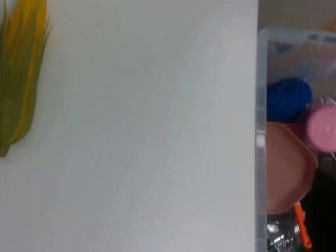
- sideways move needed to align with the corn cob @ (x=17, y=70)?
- 13.8 centimetres to the left
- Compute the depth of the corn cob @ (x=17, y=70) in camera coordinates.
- 42.1 centimetres
